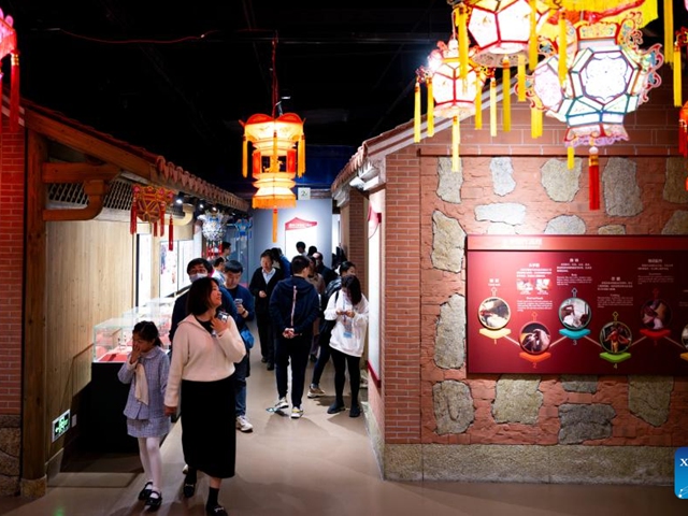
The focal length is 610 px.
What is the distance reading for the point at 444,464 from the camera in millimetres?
6316

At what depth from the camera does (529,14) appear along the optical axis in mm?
3714

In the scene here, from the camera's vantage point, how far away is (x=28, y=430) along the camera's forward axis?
18.5 ft

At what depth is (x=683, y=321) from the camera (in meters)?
6.33

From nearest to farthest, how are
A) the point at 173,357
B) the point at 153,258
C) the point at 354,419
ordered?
the point at 173,357
the point at 354,419
the point at 153,258

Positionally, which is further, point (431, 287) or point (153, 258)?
point (153, 258)

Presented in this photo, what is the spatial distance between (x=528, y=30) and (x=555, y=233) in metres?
2.98

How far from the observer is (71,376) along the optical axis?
262 inches

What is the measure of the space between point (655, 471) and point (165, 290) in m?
8.36

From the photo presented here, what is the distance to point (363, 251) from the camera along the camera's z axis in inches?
475

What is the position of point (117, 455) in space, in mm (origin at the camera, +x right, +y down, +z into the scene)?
(-2537, 2212, 6750)

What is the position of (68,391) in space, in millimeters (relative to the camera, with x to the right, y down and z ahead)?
(-3010, 1462, 6546)

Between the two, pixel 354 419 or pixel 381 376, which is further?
pixel 354 419

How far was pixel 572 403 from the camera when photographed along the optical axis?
6357mm

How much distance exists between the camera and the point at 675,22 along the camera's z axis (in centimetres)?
824

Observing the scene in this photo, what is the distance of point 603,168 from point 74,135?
5.22 m

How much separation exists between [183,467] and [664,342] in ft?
16.9

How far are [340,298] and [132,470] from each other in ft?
11.0

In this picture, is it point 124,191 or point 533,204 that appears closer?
point 533,204

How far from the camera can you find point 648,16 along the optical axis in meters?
3.68

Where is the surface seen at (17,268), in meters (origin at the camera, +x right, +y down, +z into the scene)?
(-3.10, 0.10, 5.67)

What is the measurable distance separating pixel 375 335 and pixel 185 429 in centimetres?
276

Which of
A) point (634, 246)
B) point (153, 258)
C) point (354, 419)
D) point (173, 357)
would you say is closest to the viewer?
point (173, 357)
